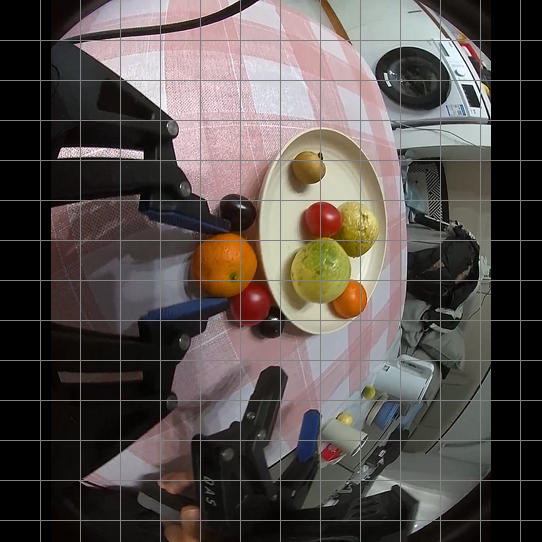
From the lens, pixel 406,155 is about 40.3 in away.
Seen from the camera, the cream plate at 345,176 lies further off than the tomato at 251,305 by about 3.1 in.
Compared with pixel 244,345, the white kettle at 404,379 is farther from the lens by 17.1 in.
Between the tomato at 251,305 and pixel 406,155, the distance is 56.6 in.
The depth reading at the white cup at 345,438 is 16.0 in.
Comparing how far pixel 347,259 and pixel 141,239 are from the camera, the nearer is pixel 141,239.
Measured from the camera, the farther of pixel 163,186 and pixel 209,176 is pixel 209,176.
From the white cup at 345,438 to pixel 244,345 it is 20.6 in.
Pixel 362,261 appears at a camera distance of 9.8 in.
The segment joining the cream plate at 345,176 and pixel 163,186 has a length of 8.0 in.
